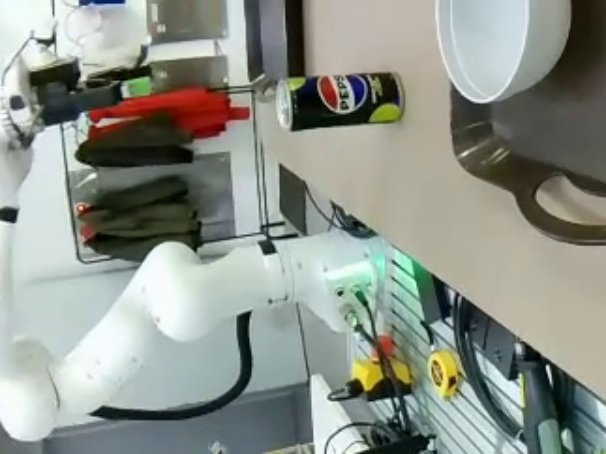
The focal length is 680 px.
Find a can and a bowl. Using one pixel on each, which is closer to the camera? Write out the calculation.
Can: pixel (312, 102), depth ≈ 61.3 cm
Bowl: pixel (505, 8), depth ≈ 41.8 cm
Depths: 41.8 < 61.3
Closer to the camera: bowl
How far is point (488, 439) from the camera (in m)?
0.903
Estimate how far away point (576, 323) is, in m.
0.447
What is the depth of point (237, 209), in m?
4.665
